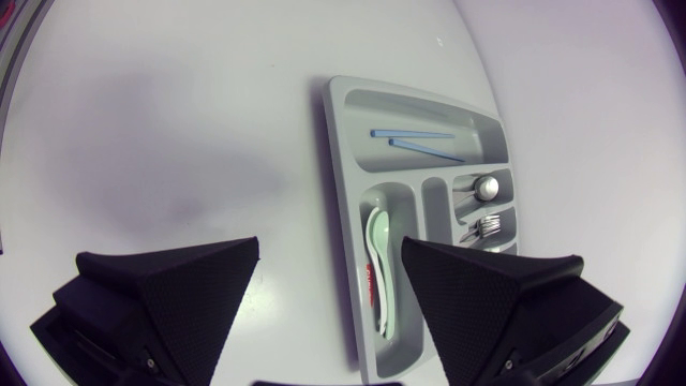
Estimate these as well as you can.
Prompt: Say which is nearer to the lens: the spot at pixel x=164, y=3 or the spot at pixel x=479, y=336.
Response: the spot at pixel x=479, y=336

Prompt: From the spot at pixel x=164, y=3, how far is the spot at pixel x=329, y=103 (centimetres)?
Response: approximately 18.5cm

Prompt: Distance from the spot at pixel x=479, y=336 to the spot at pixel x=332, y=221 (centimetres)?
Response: approximately 15.9cm

